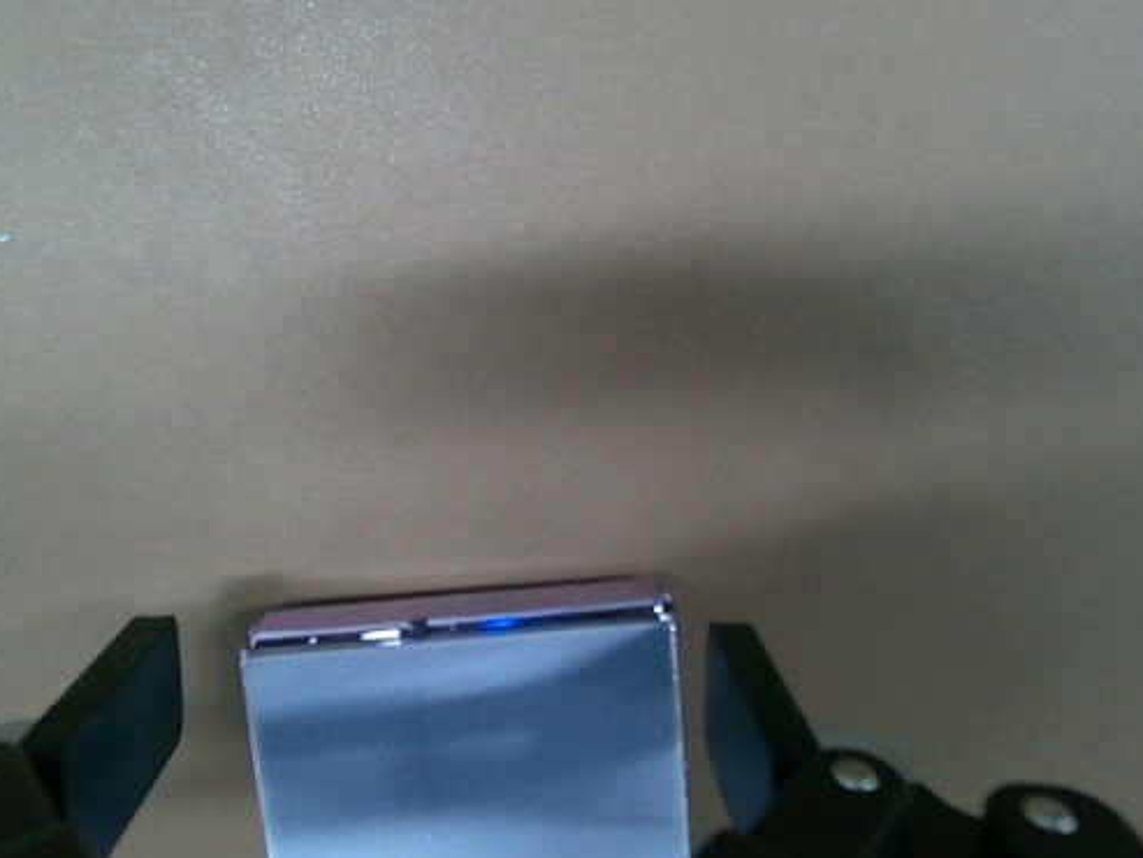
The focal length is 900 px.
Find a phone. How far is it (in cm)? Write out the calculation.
Location: (492, 731)
Edges: (254, 750), (679, 722)
Size in the image = sqrt((679 - 254)^2 + (750 - 722)^2) = 426 px
Physical size: about 7.2 cm
Depth = focal length * physical size / size in the image = 900 * 7.2 / 426 = 15.2 cm
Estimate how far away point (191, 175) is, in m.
0.160
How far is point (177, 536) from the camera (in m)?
0.167
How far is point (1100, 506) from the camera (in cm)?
15.9
